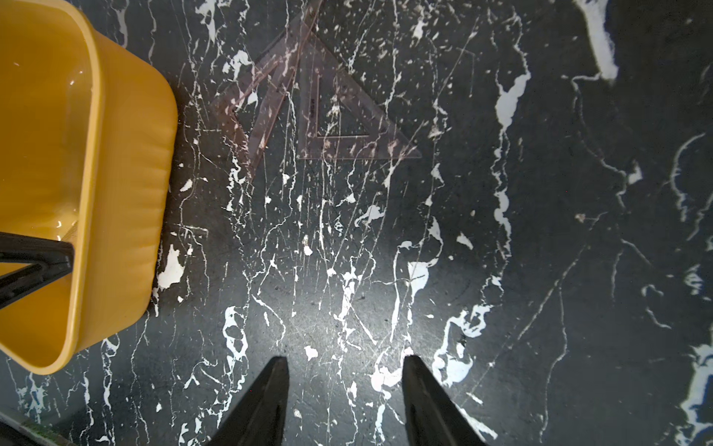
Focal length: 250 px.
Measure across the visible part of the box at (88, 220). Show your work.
True size ≈ 20.7 cm
Endpoints: (88, 21), (88, 346)
Size in pixels = 346 - 21 = 325 px
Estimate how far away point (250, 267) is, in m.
0.21
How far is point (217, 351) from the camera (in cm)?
22.6
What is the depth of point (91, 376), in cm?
27.9
